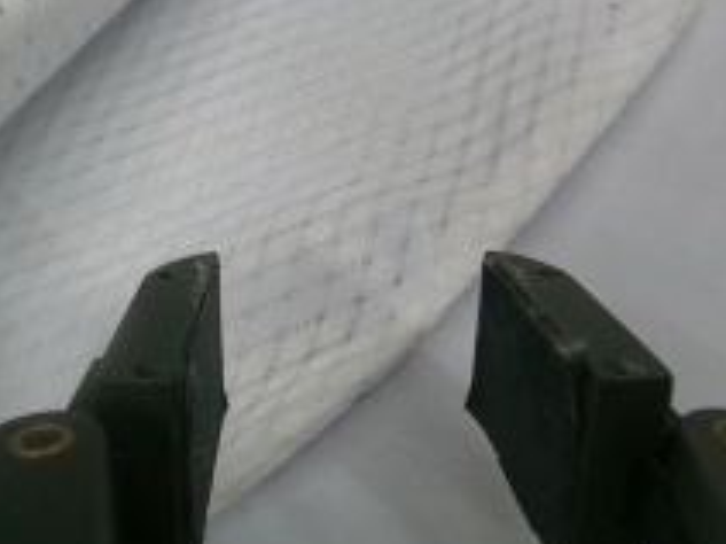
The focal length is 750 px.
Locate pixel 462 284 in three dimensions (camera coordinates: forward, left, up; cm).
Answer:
(13.9, -1.8, -0.2)

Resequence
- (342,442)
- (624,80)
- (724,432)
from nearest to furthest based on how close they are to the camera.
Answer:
(724,432) < (342,442) < (624,80)

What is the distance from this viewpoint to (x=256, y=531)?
11.9 cm

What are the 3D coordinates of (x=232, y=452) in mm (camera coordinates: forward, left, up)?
(125, 22, -31)

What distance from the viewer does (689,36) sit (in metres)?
0.165

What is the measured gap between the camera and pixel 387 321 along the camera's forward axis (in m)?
0.136

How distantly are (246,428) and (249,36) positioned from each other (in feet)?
0.303

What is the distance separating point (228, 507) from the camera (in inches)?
4.75

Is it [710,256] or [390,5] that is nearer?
[710,256]

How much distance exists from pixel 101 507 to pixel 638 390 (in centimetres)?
5.0

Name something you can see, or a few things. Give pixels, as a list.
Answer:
- mesh (390, 139)

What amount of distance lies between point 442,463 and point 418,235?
0.142 ft

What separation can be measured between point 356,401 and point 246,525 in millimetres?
28

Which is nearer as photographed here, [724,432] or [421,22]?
[724,432]

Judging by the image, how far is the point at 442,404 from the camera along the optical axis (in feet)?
0.426

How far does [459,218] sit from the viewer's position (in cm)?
14.6

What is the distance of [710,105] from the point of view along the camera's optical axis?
0.515ft

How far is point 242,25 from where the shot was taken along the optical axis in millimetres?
173
